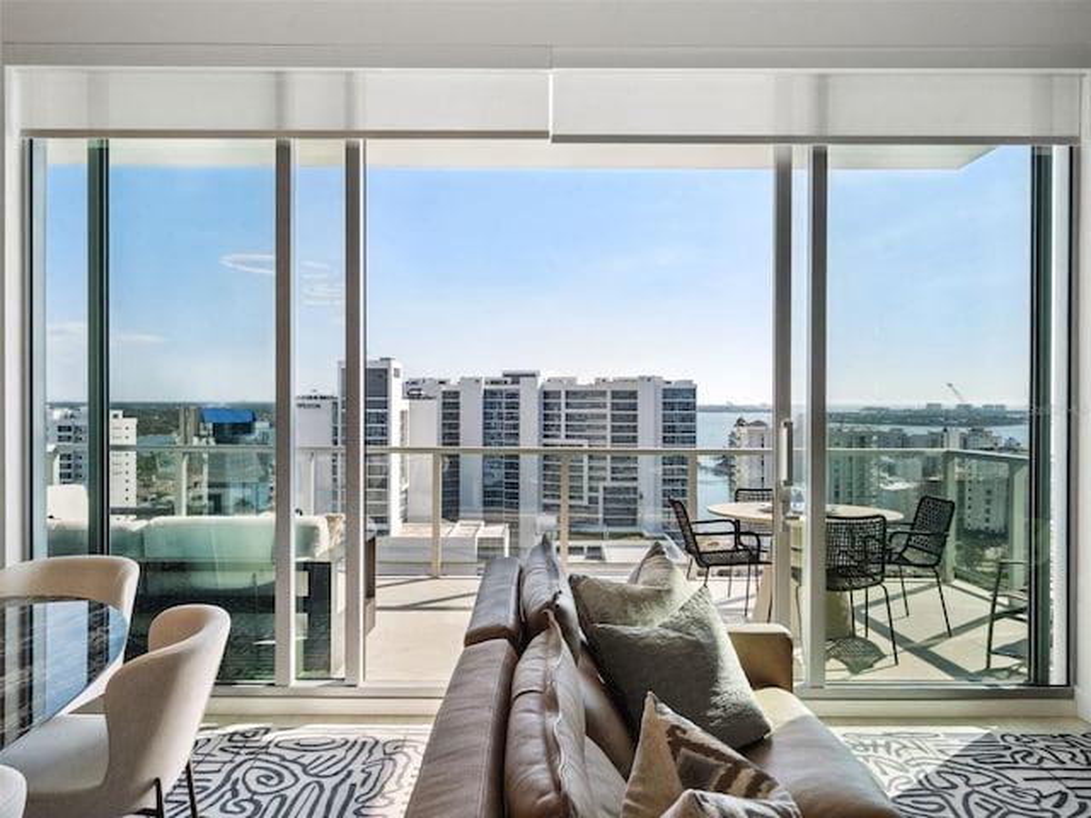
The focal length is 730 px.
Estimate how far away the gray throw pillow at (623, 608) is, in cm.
197.7
